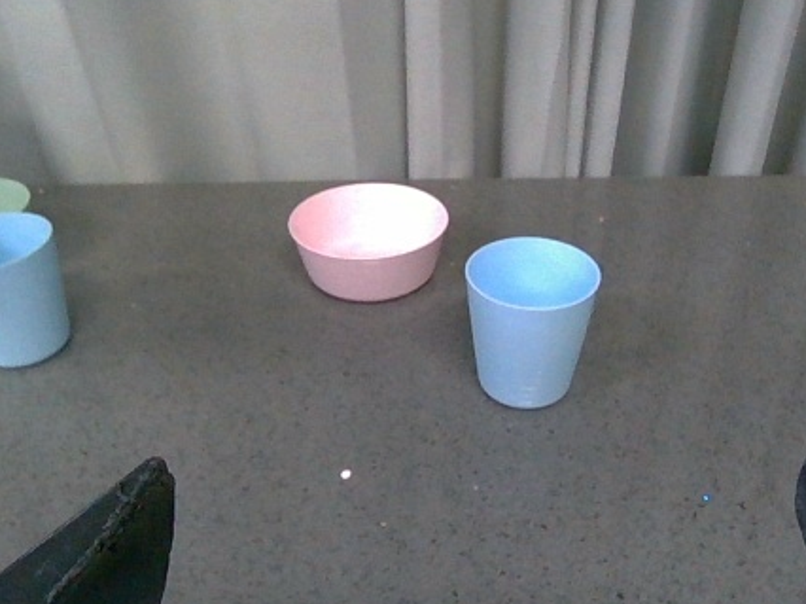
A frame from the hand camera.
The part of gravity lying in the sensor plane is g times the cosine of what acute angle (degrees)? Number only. 33
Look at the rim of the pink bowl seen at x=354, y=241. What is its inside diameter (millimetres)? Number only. 118
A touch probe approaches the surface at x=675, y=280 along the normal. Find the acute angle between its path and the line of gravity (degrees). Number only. 0
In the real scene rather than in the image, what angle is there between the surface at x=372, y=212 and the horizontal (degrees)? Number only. 56
